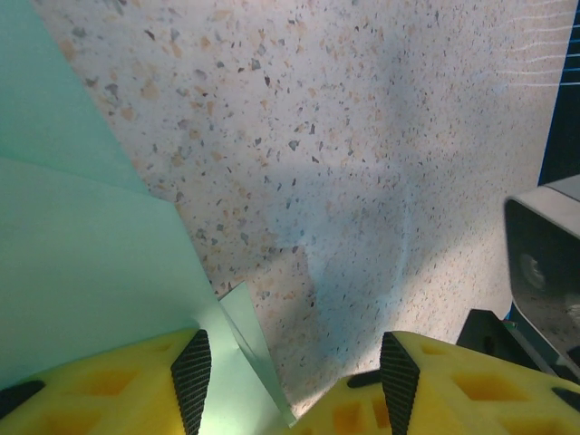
**Question:** Left or right of the claw is the paper @ (x=101, y=272)?
**Answer:** left

**Question:** Along the gripper's own up/down axis, how far is the paper @ (x=101, y=272) from the gripper's pointing line, in inches?
**Answer:** up 1.1 inches

